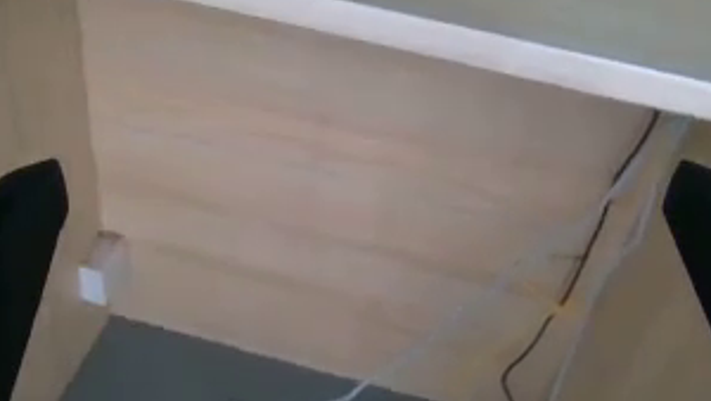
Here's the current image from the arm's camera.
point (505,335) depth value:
120.0 cm
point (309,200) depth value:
111.0 cm
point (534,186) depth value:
102.6 cm
